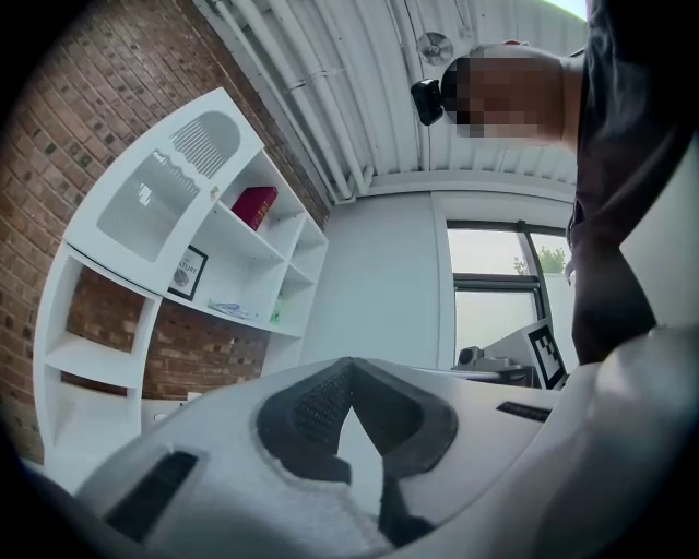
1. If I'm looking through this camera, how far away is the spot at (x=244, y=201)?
65.5 cm
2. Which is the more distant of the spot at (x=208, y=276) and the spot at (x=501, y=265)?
The spot at (x=501, y=265)
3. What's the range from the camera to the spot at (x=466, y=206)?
134.0 cm
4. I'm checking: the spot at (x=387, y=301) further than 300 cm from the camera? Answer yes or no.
No
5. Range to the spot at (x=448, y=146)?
114.0 cm
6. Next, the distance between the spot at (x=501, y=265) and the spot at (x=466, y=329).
72.6 cm
